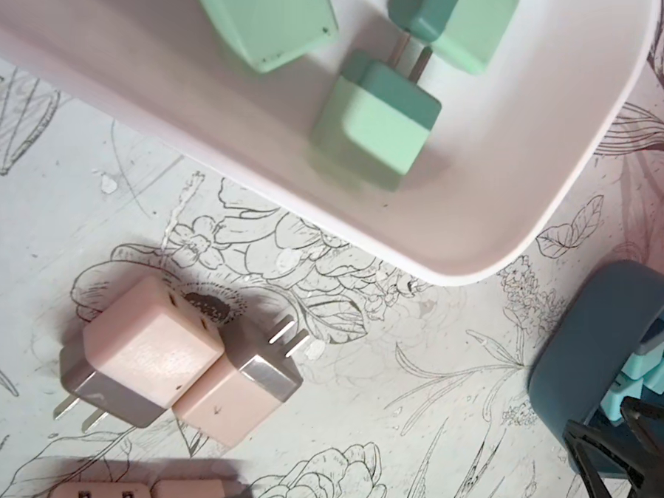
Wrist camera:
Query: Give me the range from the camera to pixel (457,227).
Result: 23.9 cm
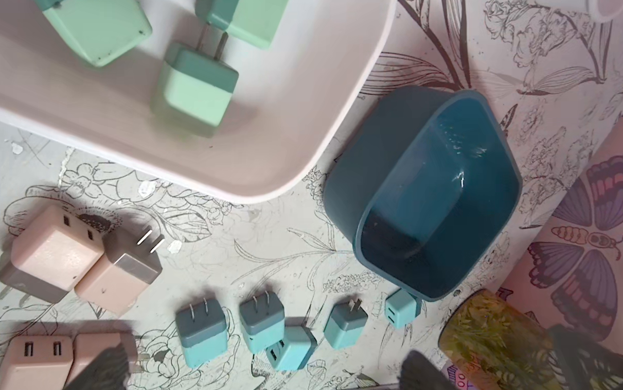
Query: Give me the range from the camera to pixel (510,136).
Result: 50.8 cm
